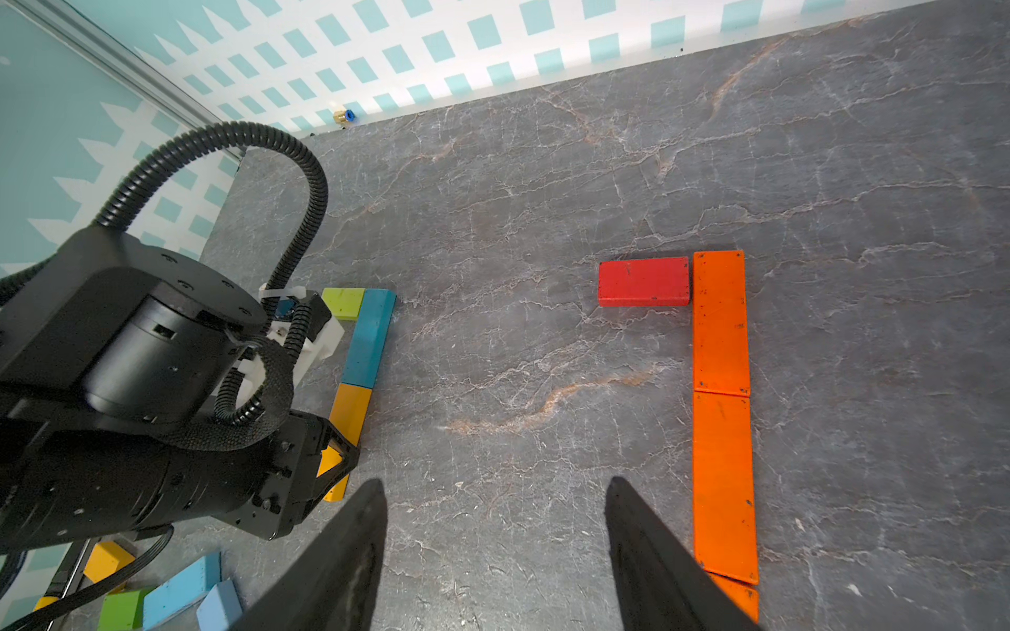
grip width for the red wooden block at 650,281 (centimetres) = 3.2
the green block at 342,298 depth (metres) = 0.370
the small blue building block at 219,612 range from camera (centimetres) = 30.7
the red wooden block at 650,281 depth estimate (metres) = 0.250
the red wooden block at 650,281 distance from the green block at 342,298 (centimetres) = 29.6
